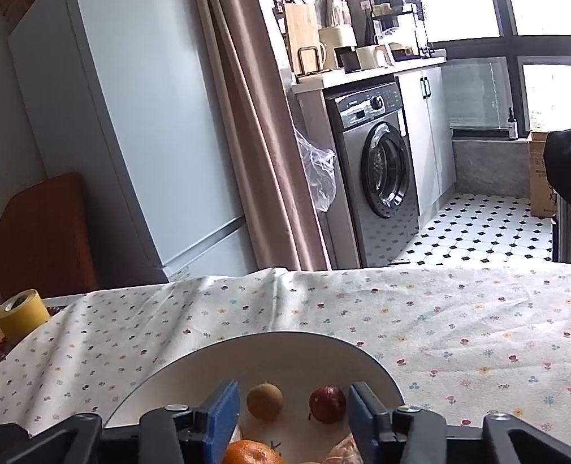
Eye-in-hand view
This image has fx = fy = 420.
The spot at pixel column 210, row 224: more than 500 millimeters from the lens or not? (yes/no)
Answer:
yes
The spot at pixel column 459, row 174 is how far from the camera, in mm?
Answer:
That's 2652 millimeters.
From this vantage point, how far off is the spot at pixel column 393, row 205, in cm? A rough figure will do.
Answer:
That's 195 centimeters.
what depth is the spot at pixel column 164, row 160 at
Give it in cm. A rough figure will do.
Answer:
107 centimeters from the camera.
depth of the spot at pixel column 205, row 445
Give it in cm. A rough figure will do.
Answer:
Close to 9 centimeters.
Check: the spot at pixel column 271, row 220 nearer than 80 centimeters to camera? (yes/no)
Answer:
no
